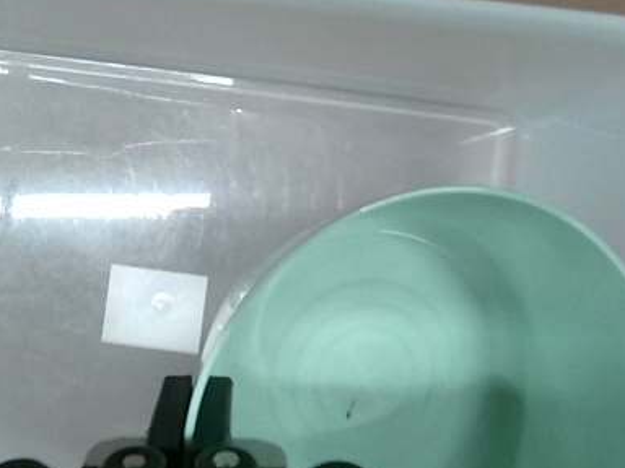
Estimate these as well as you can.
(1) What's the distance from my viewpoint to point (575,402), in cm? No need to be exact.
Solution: approx. 18 cm
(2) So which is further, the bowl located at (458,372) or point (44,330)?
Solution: point (44,330)
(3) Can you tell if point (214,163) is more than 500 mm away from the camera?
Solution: no
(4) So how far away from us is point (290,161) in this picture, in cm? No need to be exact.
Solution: approx. 29 cm
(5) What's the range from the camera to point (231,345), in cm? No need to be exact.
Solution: approx. 19 cm
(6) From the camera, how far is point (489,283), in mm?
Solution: approx. 192 mm
